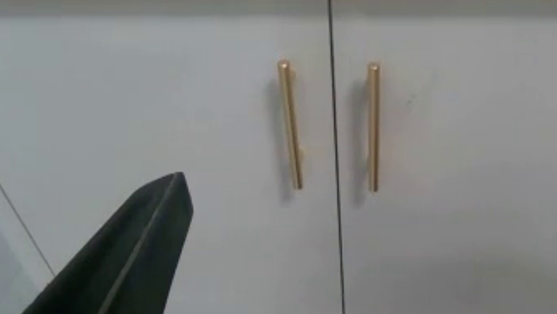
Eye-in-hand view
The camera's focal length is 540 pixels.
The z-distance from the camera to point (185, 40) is 51.9 cm.
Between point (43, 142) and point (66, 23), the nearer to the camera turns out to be point (66, 23).
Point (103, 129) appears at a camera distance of 59.8 cm.
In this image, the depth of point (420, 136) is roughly 54.6 cm.
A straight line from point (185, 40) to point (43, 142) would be 21.7 cm long.
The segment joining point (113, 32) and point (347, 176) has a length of 26.8 cm.
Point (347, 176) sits 59.1 cm from the camera.
